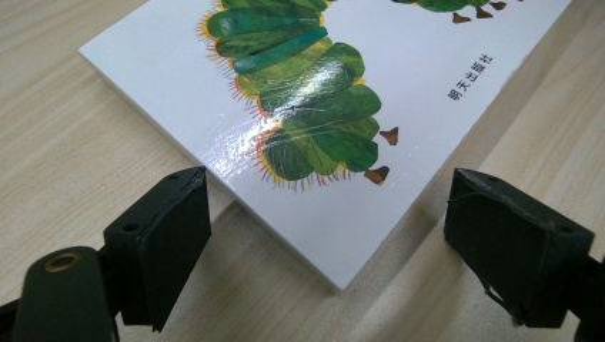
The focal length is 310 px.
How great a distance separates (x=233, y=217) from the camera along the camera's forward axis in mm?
106

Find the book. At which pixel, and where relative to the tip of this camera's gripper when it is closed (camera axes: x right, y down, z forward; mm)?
(321, 107), offset (-4, -27, -18)

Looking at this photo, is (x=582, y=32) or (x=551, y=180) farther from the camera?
(x=582, y=32)

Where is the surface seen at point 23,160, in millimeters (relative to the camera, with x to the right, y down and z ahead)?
(-105, -4, 116)

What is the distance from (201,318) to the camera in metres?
0.092

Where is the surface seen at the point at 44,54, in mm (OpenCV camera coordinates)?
(-117, -53, 139)

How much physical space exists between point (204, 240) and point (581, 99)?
157mm

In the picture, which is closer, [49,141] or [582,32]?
[49,141]

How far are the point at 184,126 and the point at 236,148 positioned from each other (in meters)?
0.019

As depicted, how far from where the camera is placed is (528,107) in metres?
0.126

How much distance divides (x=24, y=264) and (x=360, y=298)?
0.108 metres

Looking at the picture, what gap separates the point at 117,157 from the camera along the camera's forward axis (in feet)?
0.381

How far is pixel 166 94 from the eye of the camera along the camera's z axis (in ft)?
0.323

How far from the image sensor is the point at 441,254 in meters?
0.100

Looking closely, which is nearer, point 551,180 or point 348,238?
point 348,238

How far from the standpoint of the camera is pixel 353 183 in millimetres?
87

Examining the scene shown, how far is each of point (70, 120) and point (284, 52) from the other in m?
0.091

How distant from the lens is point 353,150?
0.090m
